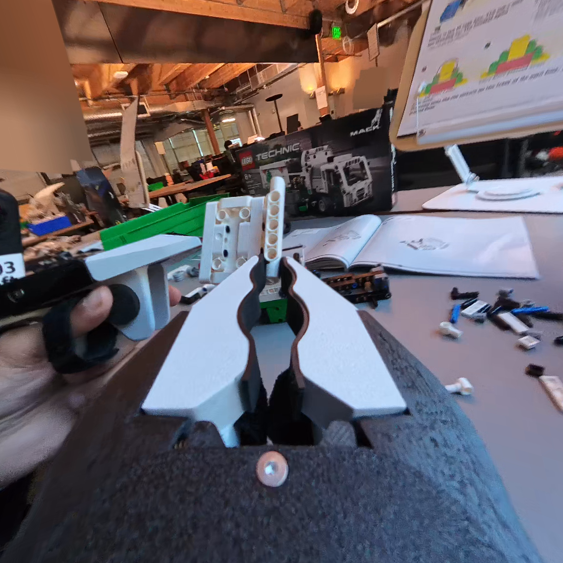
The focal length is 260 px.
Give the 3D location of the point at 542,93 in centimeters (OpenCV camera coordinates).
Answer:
(31.8, -22.9, 33.4)

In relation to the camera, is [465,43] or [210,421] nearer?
[210,421]

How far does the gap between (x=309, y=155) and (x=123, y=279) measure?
52.1 centimetres

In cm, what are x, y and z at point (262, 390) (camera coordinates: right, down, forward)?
(-1.5, 8.8, 20.8)

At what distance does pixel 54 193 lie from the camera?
8.835 feet

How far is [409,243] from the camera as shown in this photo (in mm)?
376

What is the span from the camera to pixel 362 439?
59 millimetres

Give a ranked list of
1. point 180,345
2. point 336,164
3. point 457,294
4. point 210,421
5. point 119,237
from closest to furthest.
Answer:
point 210,421 → point 180,345 → point 457,294 → point 336,164 → point 119,237

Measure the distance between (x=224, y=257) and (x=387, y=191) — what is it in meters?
0.484

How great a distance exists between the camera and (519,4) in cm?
35.8

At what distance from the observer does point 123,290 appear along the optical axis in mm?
160

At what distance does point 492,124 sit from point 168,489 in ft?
1.647

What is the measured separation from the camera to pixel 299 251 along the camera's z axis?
0.318 meters

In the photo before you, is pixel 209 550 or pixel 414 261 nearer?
pixel 209 550

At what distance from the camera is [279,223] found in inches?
5.54

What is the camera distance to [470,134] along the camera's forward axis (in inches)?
15.22

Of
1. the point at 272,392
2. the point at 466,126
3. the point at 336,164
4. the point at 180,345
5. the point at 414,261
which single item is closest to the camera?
the point at 180,345

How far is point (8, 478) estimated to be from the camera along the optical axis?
16.0 cm

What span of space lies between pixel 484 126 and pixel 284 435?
1.514 ft

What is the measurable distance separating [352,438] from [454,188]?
0.661 m

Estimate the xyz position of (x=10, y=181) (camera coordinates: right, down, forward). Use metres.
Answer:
(-4.678, -1.724, 4.502)

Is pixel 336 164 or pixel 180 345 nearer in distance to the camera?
pixel 180 345
